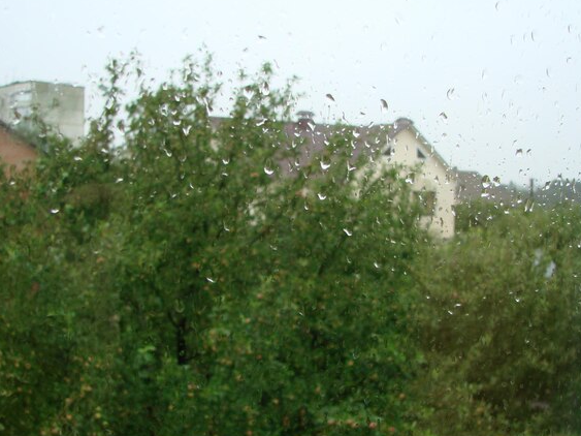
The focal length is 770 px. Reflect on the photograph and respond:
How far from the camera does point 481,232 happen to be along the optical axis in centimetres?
384

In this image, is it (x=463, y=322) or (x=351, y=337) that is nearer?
(x=351, y=337)

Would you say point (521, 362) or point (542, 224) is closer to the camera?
point (542, 224)

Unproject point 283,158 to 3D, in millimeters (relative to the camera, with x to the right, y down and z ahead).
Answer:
(-35, -285, 3706)

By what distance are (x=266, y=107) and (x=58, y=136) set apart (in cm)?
118

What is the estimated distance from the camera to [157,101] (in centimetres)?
353

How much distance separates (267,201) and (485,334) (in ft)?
6.94

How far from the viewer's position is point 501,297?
16.5 ft

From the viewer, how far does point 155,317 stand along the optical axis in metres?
3.40

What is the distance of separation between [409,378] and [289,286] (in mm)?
1058

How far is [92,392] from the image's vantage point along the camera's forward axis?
2.81 metres

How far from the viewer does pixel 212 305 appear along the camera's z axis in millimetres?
3446

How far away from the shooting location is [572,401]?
4473 millimetres

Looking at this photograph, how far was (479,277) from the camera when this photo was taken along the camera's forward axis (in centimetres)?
479

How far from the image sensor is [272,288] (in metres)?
3.32

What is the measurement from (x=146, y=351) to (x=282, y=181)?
1041 mm

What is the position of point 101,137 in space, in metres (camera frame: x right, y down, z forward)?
(-0.76, -0.32, 3.10)

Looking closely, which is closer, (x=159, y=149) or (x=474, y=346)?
(x=159, y=149)

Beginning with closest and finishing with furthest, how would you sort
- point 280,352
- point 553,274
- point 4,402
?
point 4,402 → point 280,352 → point 553,274

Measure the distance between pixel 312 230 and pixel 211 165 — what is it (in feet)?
1.93

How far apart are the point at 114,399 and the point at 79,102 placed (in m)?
1.15

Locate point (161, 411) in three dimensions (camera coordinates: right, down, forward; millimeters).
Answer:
(-520, 780, 3125)

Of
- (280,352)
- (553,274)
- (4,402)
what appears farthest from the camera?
(553,274)
